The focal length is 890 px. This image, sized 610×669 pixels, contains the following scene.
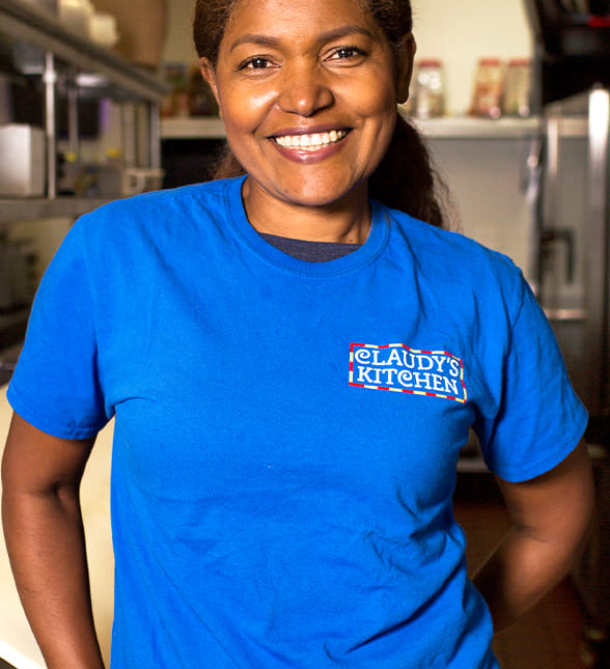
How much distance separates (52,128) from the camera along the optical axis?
258 centimetres

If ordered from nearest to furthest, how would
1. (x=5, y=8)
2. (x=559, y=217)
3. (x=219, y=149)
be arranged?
(x=219, y=149) < (x=5, y=8) < (x=559, y=217)

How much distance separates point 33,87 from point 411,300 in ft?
10.7

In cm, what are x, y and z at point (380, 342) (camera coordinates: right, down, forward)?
(8, 1, 97)

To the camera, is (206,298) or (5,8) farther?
(5,8)

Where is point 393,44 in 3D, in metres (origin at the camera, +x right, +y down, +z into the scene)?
(0.11, -0.36, 1.10)

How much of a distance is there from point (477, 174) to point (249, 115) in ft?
14.2

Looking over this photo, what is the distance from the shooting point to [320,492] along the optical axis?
918 millimetres

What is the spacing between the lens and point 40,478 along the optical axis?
106 centimetres

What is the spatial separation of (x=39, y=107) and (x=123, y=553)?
440 centimetres

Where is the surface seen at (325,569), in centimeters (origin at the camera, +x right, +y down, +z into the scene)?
(2, 24, 92)

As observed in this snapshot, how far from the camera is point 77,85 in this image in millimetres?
3379

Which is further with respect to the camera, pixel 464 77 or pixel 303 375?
pixel 464 77

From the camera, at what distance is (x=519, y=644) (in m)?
3.04

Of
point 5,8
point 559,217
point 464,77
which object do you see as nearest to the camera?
point 5,8

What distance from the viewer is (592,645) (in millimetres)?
2908

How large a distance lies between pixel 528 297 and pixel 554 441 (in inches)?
7.2

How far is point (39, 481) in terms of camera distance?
106cm

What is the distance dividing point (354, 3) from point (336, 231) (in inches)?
10.5

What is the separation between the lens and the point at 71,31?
2.45m

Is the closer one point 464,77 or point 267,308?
point 267,308

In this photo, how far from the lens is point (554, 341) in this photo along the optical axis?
3.59 ft

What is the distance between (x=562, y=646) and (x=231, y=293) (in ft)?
8.24
